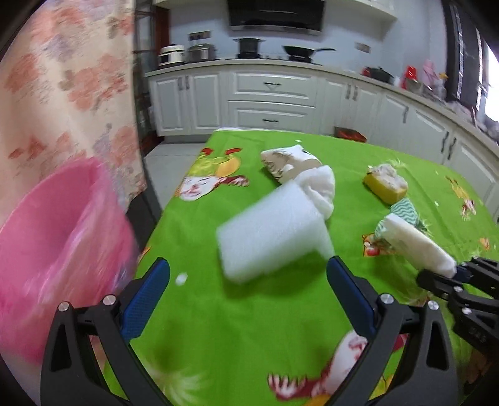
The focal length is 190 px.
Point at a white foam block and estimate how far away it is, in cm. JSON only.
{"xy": [283, 227], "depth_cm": 13.8}
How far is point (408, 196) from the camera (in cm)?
23.9
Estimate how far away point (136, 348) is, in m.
0.10
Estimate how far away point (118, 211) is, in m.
0.16
